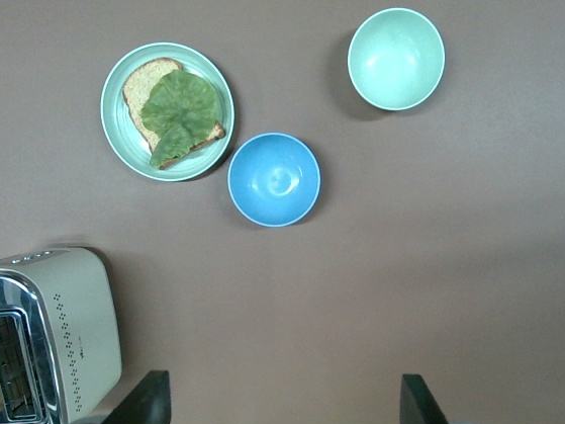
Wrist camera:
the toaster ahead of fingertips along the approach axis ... 309 millimetres
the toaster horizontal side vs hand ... left
